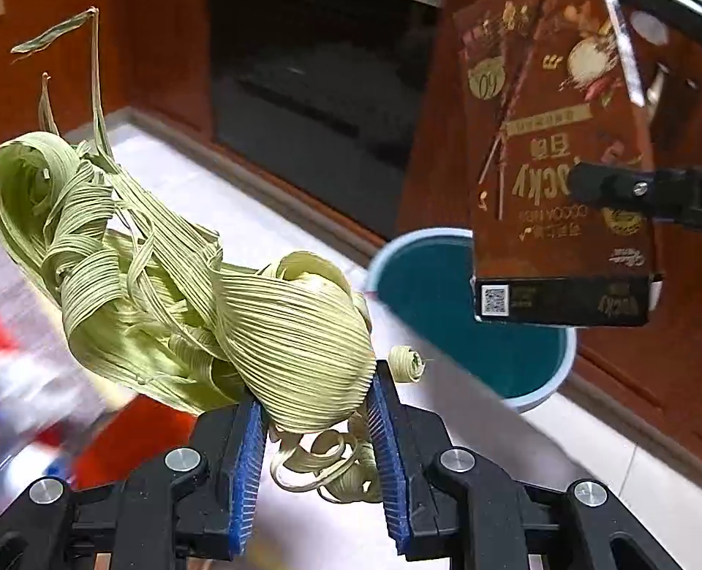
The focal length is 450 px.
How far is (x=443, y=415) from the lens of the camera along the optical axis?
299 millimetres

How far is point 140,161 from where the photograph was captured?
129.6 cm

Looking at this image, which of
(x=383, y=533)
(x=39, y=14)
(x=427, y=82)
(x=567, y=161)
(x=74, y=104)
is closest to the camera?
(x=567, y=161)

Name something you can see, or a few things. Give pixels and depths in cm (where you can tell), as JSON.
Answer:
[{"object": "dark oven", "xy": [322, 77], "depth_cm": 81.6}, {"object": "teal bin", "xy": [469, 327]}]

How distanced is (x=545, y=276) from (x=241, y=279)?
0.150m

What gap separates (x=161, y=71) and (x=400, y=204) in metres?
0.849

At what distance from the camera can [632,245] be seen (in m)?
0.165

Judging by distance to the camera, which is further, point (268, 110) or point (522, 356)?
point (268, 110)

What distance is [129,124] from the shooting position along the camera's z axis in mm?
1427

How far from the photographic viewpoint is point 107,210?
100 mm

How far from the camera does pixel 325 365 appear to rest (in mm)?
97

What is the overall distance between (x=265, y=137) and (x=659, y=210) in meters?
1.004

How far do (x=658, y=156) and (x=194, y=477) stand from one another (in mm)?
666

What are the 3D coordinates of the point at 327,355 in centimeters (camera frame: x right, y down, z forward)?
(-0.5, 1.5, 9.8)

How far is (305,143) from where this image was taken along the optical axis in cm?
95.6

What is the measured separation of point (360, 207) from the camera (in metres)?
0.962

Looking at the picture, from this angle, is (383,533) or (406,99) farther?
(406,99)

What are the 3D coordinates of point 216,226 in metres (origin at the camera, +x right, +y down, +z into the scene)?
(-0.347, -0.152, 1.130)
